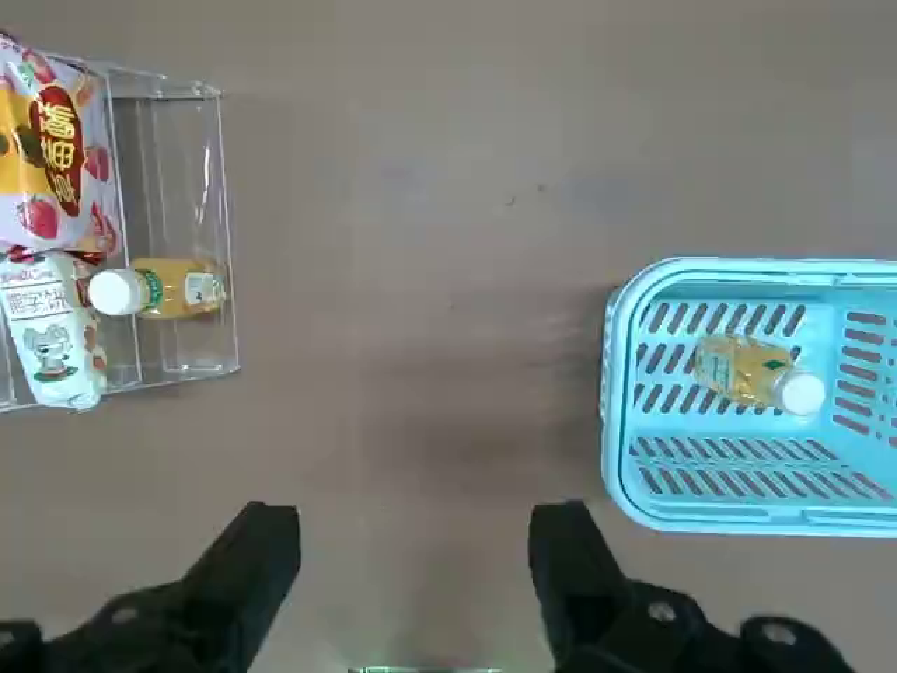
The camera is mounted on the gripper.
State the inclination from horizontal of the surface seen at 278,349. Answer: 0 degrees.
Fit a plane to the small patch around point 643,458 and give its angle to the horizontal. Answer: 85 degrees.
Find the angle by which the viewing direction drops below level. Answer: 80 degrees.
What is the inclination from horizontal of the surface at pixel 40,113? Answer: 75 degrees.
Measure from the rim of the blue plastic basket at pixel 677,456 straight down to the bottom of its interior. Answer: 18 cm.
